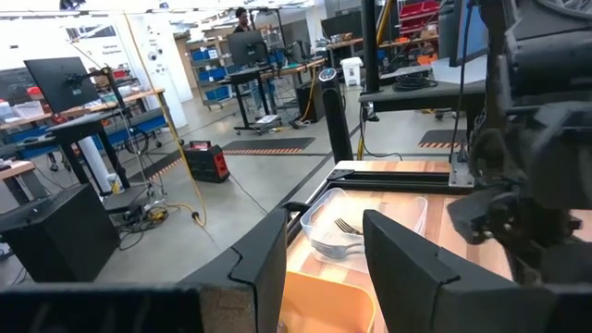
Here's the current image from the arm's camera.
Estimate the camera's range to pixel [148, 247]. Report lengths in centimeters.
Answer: 232.9
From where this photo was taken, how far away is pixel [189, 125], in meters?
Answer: 5.558
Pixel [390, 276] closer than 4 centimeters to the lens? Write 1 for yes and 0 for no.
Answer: 0
